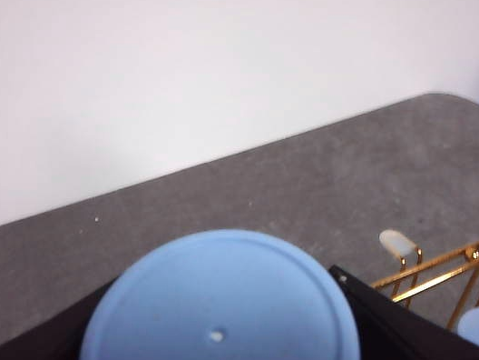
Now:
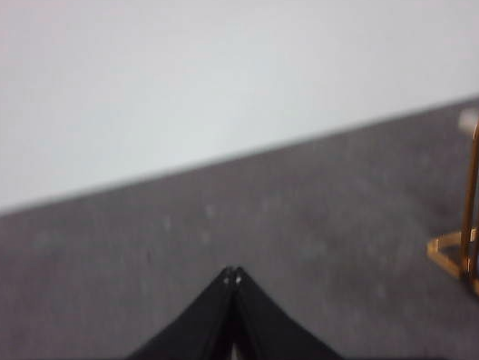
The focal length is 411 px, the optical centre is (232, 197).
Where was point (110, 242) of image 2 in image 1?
out of view
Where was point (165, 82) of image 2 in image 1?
out of view
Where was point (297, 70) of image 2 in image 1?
[72, 122]
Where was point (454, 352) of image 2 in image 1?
out of view
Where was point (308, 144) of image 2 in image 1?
[99, 211]
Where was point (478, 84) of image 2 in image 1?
[298, 126]
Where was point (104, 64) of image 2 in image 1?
out of view
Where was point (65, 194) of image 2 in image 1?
out of view
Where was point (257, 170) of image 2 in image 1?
[17, 264]
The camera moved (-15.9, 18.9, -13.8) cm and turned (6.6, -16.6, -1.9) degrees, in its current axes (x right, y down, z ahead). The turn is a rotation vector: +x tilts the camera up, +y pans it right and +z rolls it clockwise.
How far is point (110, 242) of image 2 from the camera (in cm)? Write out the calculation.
Same point in image 1: out of view, so can't triangulate
Depth by eye ~ 58.3 cm
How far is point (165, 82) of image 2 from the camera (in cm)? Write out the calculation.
Same point in image 1: out of view, so can't triangulate
Depth by eye ~ 70.1 cm
